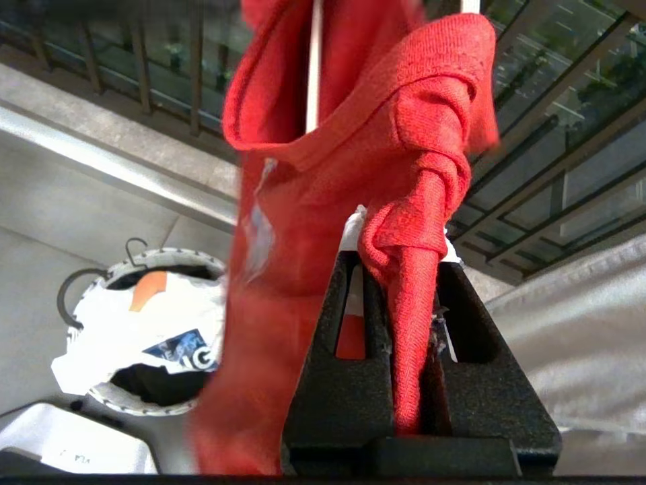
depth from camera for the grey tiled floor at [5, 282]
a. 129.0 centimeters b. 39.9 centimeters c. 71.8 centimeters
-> a
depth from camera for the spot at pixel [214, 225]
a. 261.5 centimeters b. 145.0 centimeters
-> b
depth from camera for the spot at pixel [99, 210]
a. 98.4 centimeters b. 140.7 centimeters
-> b
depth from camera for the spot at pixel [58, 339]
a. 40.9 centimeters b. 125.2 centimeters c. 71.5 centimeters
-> b
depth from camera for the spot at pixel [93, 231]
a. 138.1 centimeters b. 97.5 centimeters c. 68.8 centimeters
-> a
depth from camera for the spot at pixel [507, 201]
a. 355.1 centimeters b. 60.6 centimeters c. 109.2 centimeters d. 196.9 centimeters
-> c
